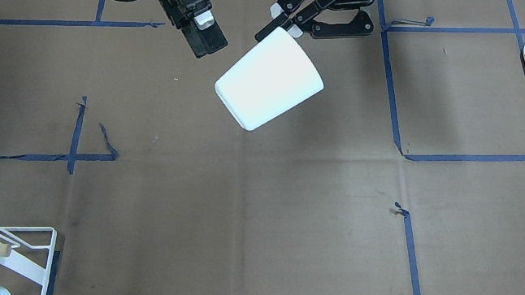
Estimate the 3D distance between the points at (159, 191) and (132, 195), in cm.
3.9
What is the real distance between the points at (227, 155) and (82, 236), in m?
0.23
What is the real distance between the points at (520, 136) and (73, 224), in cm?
68.6
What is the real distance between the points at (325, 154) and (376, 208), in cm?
10.9
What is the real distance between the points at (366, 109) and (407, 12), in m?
0.21
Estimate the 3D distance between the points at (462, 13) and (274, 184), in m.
0.46
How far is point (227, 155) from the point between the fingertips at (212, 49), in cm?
30.0
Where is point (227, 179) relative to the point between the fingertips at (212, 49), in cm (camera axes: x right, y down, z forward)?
-0.9, 18.1, 24.3
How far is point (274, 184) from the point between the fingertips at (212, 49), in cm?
31.2
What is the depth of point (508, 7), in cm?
102.3
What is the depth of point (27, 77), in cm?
90.5
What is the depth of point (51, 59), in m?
0.92
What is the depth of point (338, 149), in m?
0.86
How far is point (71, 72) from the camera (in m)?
0.91
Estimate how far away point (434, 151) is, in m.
0.87
